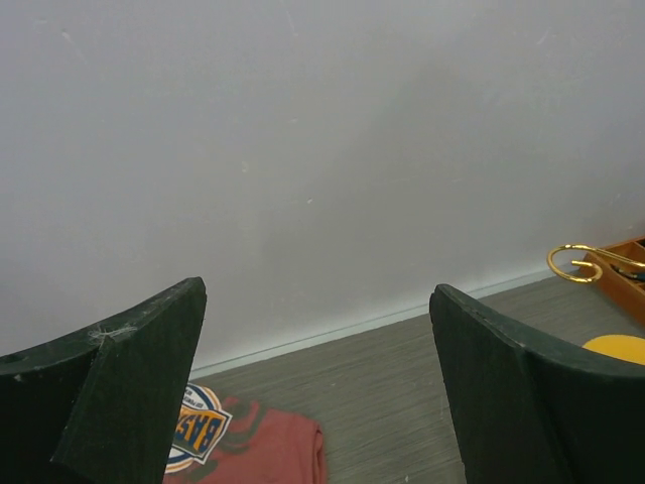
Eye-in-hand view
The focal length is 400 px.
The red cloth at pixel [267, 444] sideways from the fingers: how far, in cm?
left: 6.2
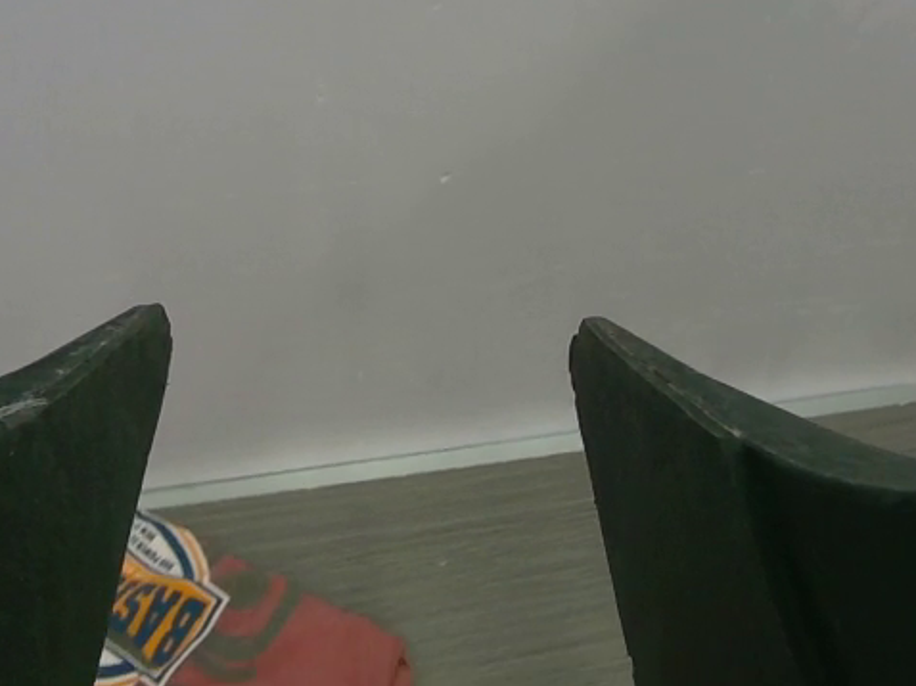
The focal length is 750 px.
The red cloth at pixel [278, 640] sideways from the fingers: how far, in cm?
left: 5.6
